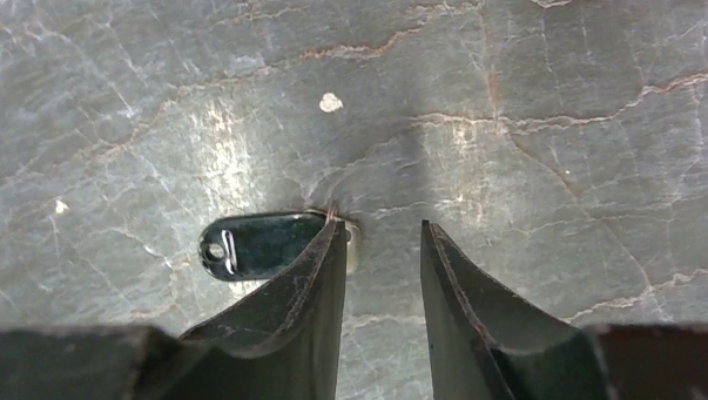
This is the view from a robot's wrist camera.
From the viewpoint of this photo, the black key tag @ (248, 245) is 174 millimetres away.
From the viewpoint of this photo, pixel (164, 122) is 170 millimetres away.
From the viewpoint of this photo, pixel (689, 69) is 156 millimetres away.
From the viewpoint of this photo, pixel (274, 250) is 174 millimetres away.
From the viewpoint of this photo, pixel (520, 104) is 162 millimetres away.
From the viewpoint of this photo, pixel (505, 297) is 91 millimetres away.
